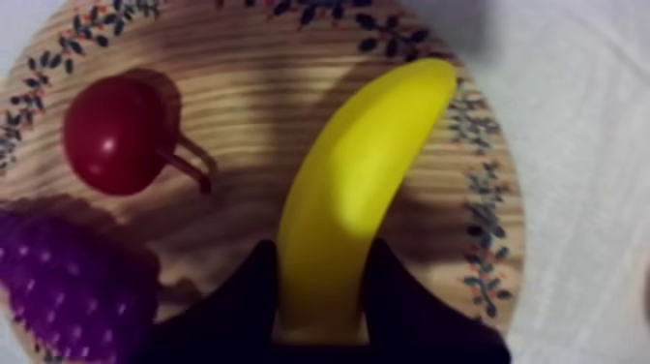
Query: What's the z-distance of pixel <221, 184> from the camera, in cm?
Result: 15.7 centimetres
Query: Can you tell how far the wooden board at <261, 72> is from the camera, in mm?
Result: 145 millimetres
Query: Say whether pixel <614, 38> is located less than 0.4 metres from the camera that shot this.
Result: Yes
